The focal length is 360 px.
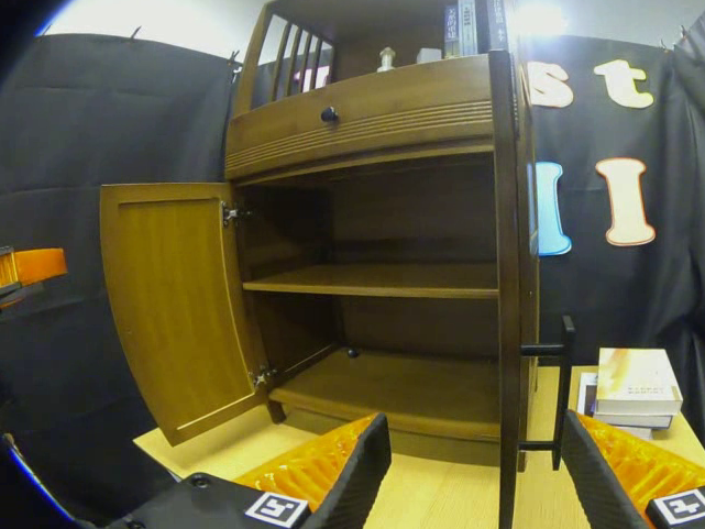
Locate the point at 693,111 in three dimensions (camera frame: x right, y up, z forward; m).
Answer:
(0.948, 0.561, 0.580)

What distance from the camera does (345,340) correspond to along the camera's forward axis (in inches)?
38.98

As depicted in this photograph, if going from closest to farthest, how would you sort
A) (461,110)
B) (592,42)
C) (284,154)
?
(461,110), (284,154), (592,42)

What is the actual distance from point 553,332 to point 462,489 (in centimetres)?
64.9

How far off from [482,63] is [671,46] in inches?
42.70

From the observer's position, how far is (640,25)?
0.675 m

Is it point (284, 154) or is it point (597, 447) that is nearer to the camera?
point (597, 447)

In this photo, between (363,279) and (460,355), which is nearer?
(363,279)

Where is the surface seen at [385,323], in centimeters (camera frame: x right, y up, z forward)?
(8.3, -17.7, 92.0)

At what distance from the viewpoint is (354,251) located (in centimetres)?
92.1

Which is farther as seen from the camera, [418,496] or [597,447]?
[418,496]

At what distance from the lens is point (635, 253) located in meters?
0.764

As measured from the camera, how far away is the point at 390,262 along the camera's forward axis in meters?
0.839

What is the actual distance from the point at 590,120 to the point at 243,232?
3.320 feet

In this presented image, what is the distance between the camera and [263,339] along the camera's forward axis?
0.759 meters

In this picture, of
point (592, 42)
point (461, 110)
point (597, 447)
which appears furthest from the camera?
point (592, 42)

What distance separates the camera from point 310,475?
0.329 ft

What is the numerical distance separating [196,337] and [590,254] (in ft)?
3.329

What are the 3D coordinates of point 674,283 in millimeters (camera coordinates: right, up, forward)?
(916, -60, 702)

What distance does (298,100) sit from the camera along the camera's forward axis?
1.896 feet

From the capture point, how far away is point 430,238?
807 millimetres

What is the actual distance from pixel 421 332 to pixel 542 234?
471mm

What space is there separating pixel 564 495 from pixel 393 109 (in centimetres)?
77.2
